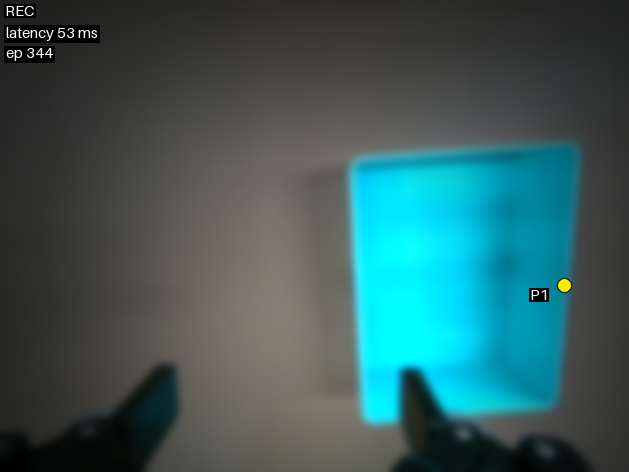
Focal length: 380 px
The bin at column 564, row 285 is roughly 25.3 cm across.
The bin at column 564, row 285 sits 43.2 cm from the camera.
